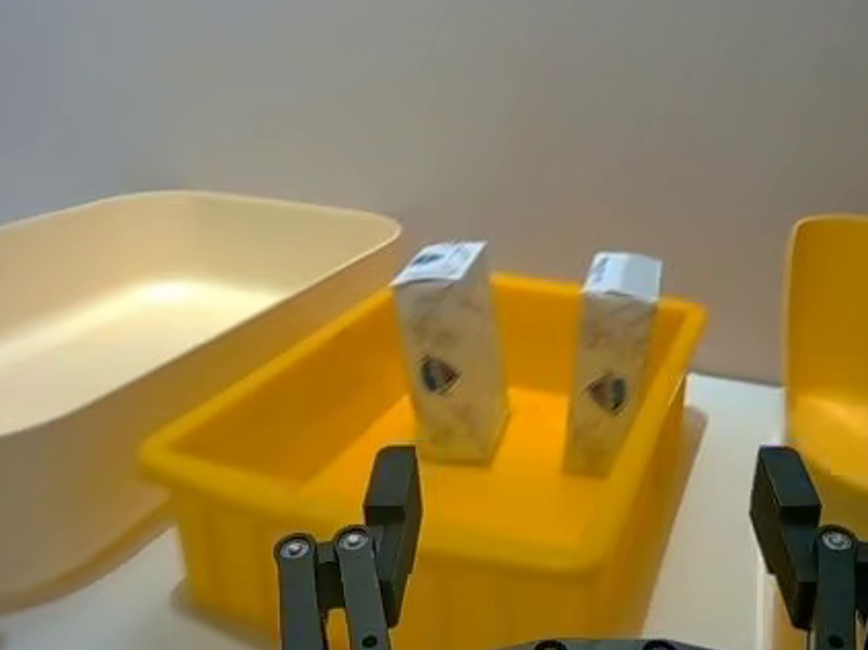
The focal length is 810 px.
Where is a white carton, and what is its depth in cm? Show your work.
Location: (441, 291)
Edges: (435, 246), (470, 461)
Span in the image = √((470 - 435)² + (461 - 246)²) = 218 px
Actual span ≈ 11.0 cm
Distance = focal length · actual span / span in the image = 810 · 11.0 / 218 = 40.9 cm
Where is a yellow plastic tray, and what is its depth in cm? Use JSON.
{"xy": [537, 552], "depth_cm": 24.6}
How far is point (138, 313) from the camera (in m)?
0.595
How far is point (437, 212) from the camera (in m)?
0.562
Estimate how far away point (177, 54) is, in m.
0.591
